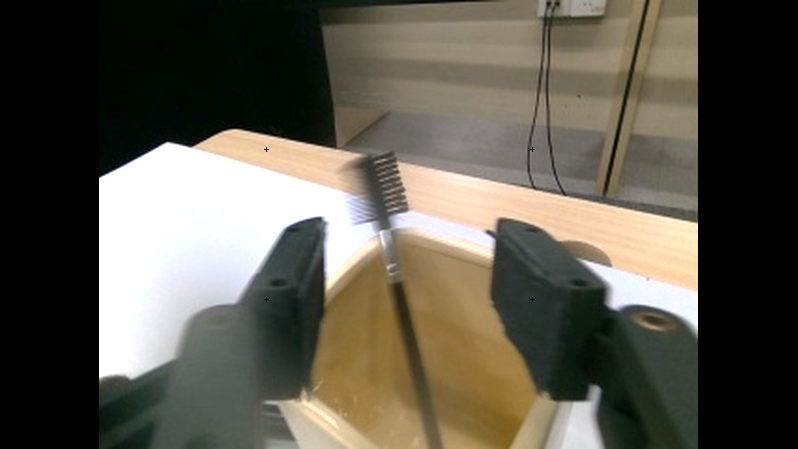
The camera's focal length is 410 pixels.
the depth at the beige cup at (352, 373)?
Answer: 17.1 centimeters.
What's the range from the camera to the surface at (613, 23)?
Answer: 112.9 centimeters.
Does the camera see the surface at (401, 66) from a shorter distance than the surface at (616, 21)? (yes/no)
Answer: No.
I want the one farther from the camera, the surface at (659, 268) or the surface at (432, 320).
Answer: The surface at (659, 268).
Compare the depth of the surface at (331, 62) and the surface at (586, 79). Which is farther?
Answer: The surface at (331, 62).
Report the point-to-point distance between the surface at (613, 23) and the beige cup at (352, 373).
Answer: 128.2 centimeters.
